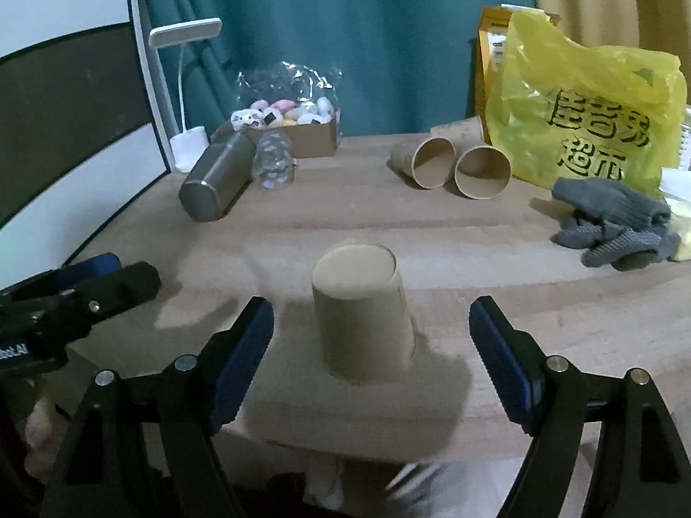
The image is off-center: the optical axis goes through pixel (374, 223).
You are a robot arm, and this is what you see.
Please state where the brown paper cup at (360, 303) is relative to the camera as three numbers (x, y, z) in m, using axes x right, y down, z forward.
(-0.006, 0.047, 0.163)

